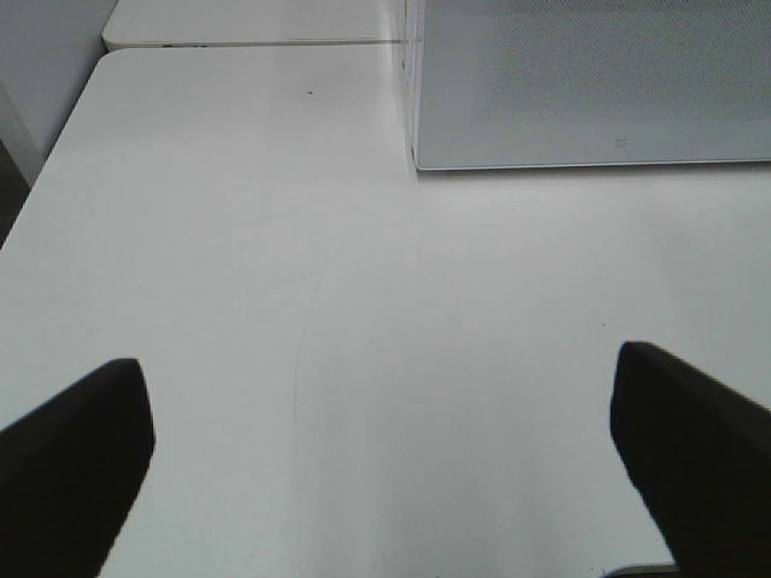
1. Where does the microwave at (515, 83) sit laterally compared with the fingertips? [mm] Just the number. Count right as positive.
106
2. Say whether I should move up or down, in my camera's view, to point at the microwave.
up
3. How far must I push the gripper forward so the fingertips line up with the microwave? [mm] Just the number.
374
